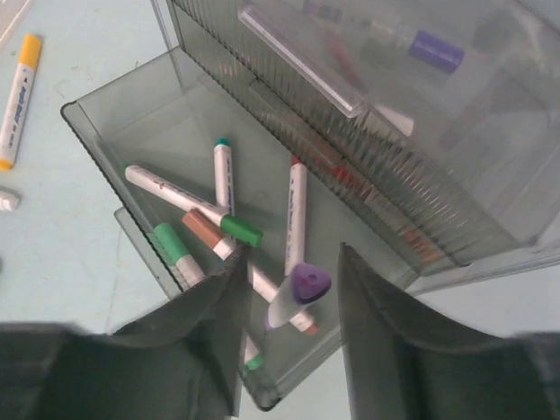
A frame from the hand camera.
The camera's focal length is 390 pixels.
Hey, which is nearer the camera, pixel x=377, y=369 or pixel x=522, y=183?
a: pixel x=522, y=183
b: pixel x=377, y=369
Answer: b
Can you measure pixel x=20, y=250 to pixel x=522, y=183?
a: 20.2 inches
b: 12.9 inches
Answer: b
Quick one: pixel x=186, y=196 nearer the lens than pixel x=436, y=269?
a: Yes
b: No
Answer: b
